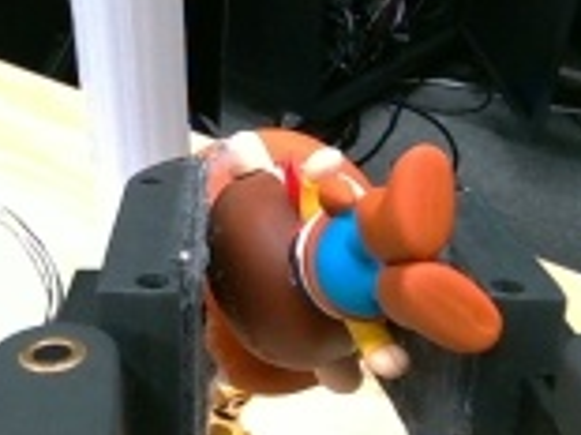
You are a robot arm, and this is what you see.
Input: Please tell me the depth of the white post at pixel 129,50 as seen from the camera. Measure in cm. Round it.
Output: ~14 cm
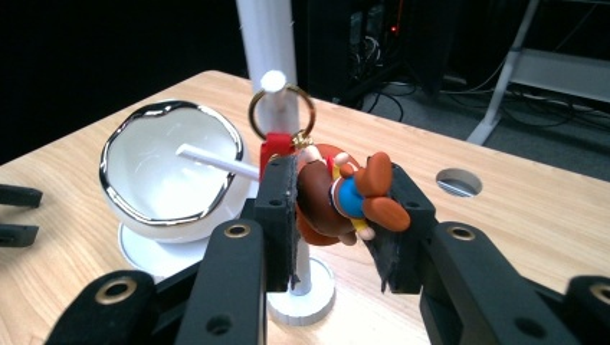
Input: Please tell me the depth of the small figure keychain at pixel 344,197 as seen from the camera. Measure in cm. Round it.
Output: ~9 cm
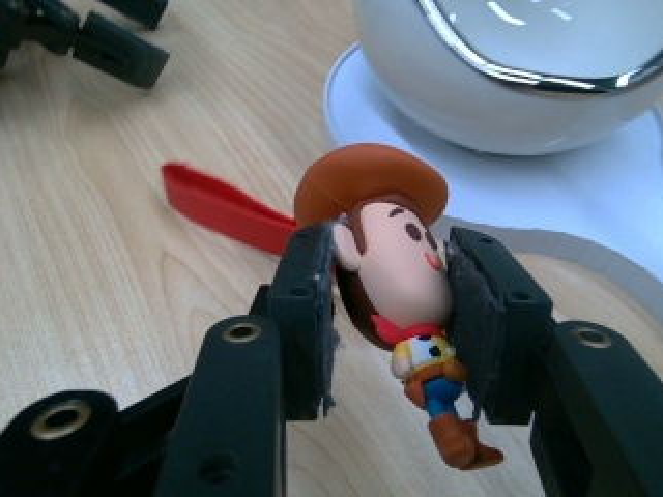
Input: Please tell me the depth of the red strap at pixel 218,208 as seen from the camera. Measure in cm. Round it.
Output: ~18 cm
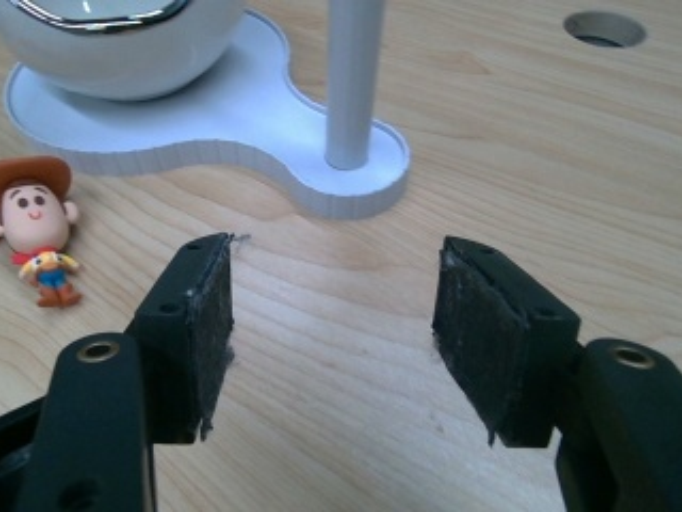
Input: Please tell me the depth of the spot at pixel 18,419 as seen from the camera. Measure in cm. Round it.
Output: ~6 cm
